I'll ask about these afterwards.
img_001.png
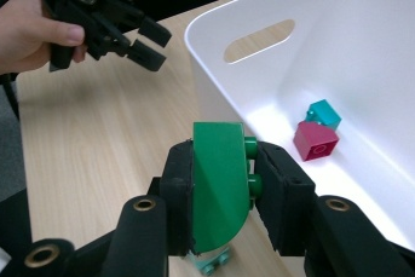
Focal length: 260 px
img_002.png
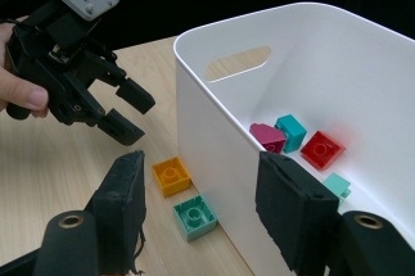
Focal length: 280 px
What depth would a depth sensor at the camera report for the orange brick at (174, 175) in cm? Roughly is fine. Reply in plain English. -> 29 centimeters.
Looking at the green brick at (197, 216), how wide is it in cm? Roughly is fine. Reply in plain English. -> Around 3 centimeters across.
